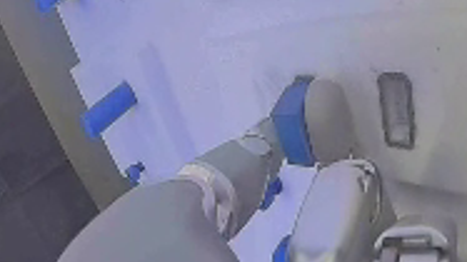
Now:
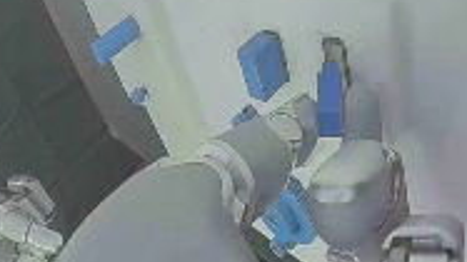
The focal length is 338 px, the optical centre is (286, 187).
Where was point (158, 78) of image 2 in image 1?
[157, 151]
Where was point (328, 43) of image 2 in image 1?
[386, 81]
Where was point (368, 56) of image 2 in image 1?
[441, 89]
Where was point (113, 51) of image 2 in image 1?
[104, 124]
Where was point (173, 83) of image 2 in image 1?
[176, 155]
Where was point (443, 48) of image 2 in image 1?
out of view
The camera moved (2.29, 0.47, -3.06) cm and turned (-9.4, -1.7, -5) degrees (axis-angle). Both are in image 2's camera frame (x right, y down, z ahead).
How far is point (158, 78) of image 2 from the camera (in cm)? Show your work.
Match in image 1: (157, 151)
Lens distortion: too large to triangulate
Depth by eye: about 27.1 cm
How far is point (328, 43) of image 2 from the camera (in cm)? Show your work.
Match in image 1: (386, 81)
Lens distortion: too large to triangulate
Depth by eye: about 13.1 cm
